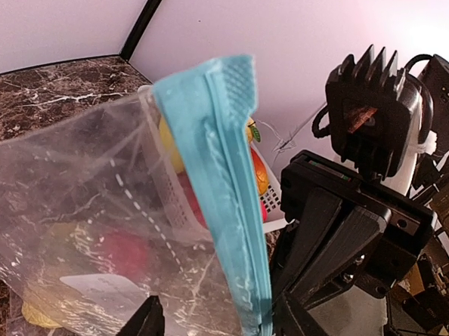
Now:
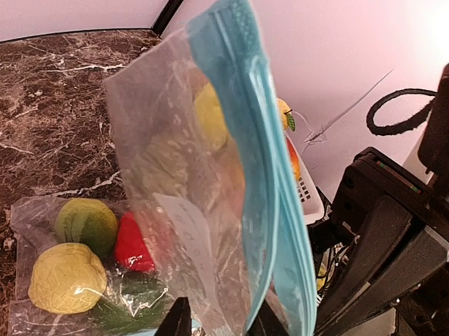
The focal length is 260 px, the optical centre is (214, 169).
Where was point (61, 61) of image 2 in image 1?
[35, 95]
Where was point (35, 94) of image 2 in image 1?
[13, 129]
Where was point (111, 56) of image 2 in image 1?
[82, 86]
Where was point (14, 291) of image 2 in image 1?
[9, 311]
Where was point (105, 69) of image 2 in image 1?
[77, 99]
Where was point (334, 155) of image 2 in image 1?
hidden
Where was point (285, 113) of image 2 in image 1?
[249, 126]
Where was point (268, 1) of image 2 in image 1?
[228, 19]
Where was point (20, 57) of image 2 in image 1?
out of view
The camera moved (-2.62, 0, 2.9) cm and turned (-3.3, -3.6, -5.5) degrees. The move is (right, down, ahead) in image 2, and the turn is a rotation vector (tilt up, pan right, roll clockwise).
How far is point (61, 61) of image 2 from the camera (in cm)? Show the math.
Same point in image 1: (35, 95)
Lens distortion: too large to triangulate
Estimated depth ≈ 42.3 cm
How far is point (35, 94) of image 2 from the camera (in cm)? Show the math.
Same point in image 1: (13, 129)
Lens distortion: too large to triangulate
Estimated depth ≈ 34.9 cm
